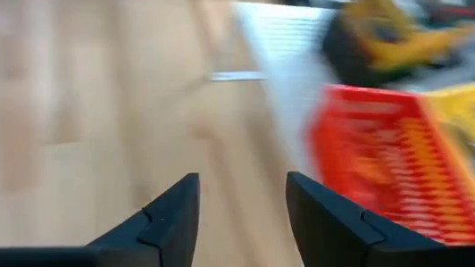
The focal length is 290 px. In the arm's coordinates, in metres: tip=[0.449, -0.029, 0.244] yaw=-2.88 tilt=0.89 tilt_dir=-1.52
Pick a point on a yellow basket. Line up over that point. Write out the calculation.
Yellow basket: pixel (468, 106)
Spot straight below the gripper: (173, 262)
Offset right in the picture ≈ 0.298 m
Offset up in the picture ≈ 0.154 m
Picture right, in the arm's axes = (cos(yaw), sin(yaw)) = (cos(-2.88), sin(-2.88)) = (-0.966, -0.259)
Picture up, in the arm's axes = (-sin(yaw), cos(yaw)) = (0.259, -0.966)
Move = offset right · picture right + offset up · picture up = 0.298 · (-0.966, -0.259) + 0.154 · (0.259, -0.966) = (-0.248, -0.226) m
Target = tip + move = (0.449, -0.029) + (-0.248, -0.226) = (0.201, -0.255) m
Distance to move = √((-0.248)² + (-0.226)²) = 0.336 m
Lined up before the move (within 0.02 m)? 0.336 ≥ 0.02, so no
